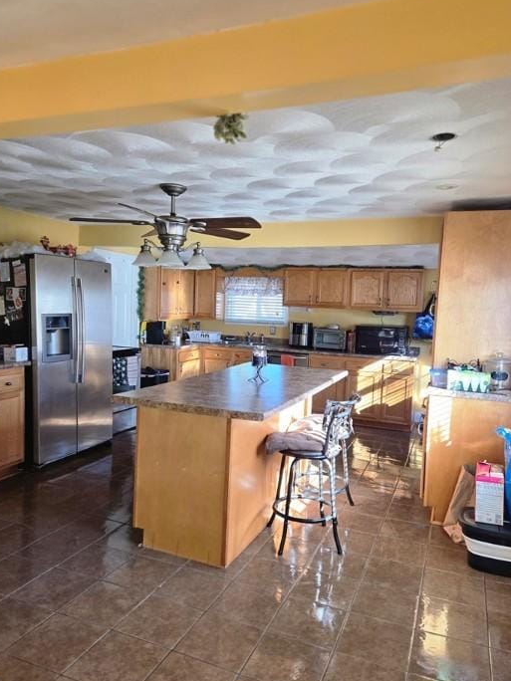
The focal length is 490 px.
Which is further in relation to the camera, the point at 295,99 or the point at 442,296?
the point at 442,296

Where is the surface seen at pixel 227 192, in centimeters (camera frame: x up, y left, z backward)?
(106, 20, -354)

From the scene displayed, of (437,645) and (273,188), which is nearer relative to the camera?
(437,645)

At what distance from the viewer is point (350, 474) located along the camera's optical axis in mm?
4442

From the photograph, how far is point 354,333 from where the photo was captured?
6613mm

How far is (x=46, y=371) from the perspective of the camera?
4136mm

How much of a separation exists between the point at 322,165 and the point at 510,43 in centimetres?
166

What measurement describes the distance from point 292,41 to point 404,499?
134 inches

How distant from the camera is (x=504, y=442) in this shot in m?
3.15

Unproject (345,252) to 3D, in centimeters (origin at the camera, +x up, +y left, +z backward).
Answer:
(98, -99, -547)

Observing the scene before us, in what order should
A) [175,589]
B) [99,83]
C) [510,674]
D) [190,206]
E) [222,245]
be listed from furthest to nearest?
[222,245] → [190,206] → [175,589] → [510,674] → [99,83]

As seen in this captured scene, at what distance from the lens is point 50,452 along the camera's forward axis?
4226 mm

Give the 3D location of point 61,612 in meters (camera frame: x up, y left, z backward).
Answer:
(-1.28, 0.91, -2.34)

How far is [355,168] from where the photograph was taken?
2.81 m

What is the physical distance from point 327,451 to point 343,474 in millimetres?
1596

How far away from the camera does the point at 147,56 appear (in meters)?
1.55

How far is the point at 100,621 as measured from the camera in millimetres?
2274

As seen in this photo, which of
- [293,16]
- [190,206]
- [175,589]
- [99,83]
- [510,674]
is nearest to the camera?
[293,16]

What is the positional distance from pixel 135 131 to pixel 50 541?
2.41m

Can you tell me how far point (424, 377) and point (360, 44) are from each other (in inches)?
215

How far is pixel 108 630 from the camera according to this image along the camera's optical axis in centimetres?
221

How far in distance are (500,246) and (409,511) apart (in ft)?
6.52

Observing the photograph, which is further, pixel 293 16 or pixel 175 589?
pixel 175 589
